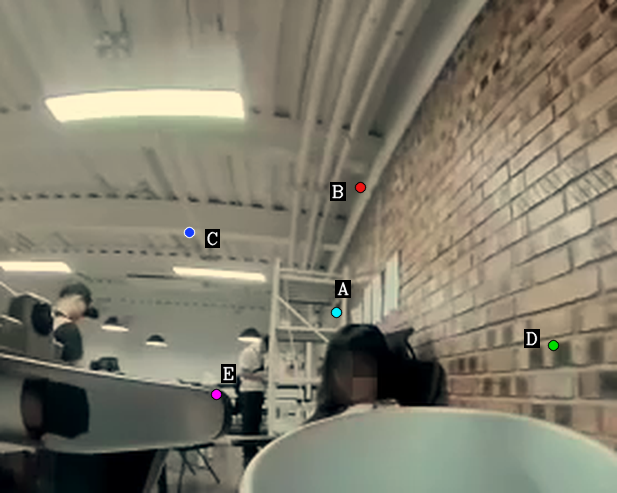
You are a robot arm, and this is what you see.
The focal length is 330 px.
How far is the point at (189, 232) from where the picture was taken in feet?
approximately 12.8 ft

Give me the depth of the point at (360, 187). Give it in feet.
approximately 9.9 ft

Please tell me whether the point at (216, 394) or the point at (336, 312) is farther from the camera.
the point at (336, 312)

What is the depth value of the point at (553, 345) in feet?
approximately 1.5 ft

